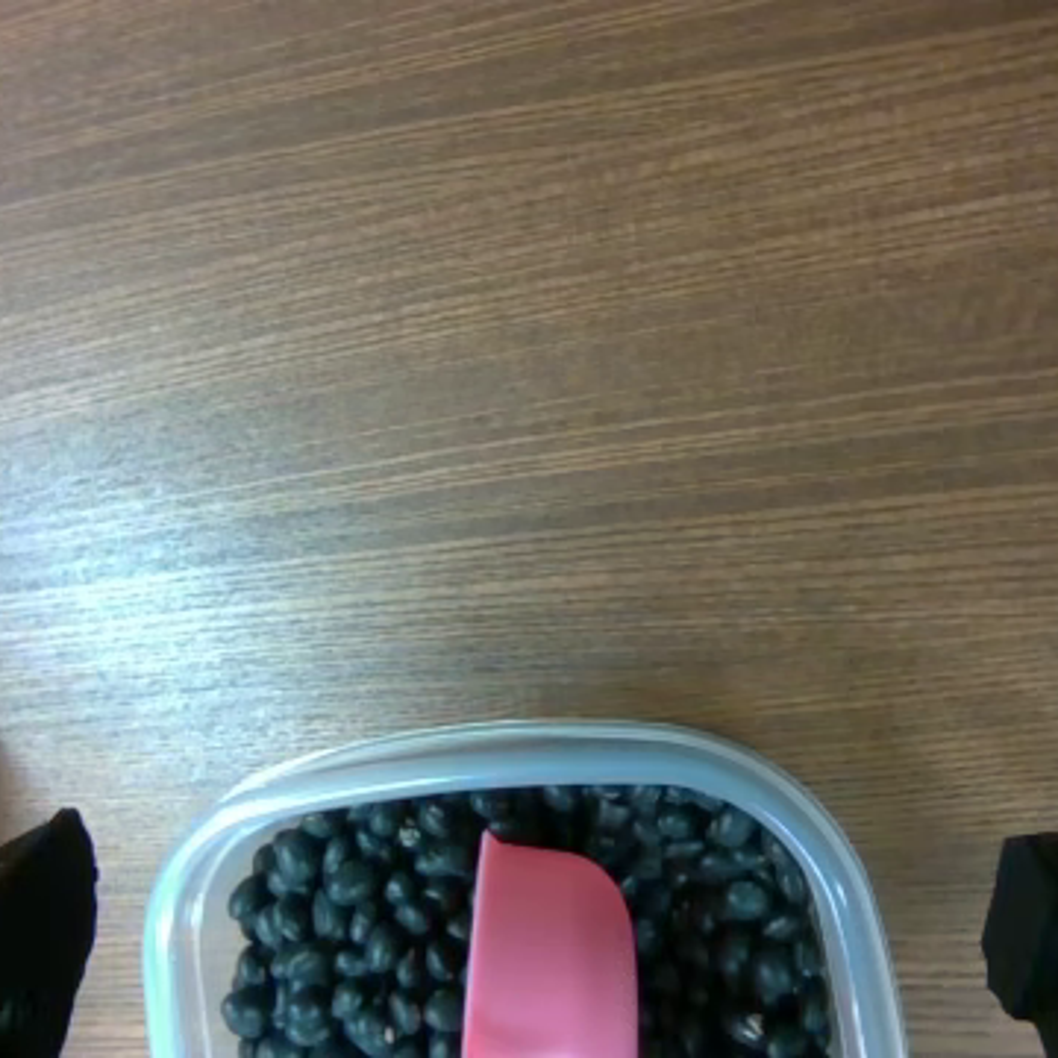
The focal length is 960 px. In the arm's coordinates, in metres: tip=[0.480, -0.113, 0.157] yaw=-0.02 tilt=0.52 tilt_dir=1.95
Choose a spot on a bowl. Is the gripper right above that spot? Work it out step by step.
Bowl: pixel (524, 750)
Spot straight below the gripper: (665, 725)
Gap right in the image ≈ -0.029 m
Gap up in the image ≈ -0.006 m
Image right, in the arm's axes = (cos(yaw), sin(yaw)) = (cos(-0.02), sin(-0.02)) = (1.000, -0.020)
Image up, in the arm's axes = (-sin(yaw), cos(yaw)) = (0.020, 1.000)
Move = gap right × image right + gap up × image up = -0.029 × (1.000, -0.020) + (-0.006) × (0.020, 1.000) = (-0.029, -0.005) m
New position = tip + move = (0.480, -0.113) + (-0.029, -0.005) = (0.451, -0.118) m
Distance to move = √((-0.029)² + (-0.005)²) = 0.029 m
Lined up (within 0.02 m)? 0.029 ≥ 0.02, so no
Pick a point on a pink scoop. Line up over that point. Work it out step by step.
Pink scoop: pixel (551, 1009)
Spot straight below the gripper: (665, 725)
Gap right in the image ≈ -0.022 m
Gap up in the image ≈ -0.054 m
Image right, in the arm's axes = (cos(yaw), sin(yaw)) = (cos(-0.02), sin(-0.02)) = (1.000, -0.020)
Image up, in the arm's axes = (-sin(yaw), cos(yaw)) = (0.020, 1.000)
Move = gap right × image right + gap up × image up = -0.022 × (1.000, -0.020) + (-0.054) × (0.020, 1.000) = (-0.023, -0.054) m
New position = tip + move = (0.480, -0.113) + (-0.023, -0.054) = (0.457, -0.167) m
Distance to move = √((-0.023)² + (-0.054)²) = 0.059 m
Lined up already (within 0.02 m)? 0.059 ≥ 0.02, so no
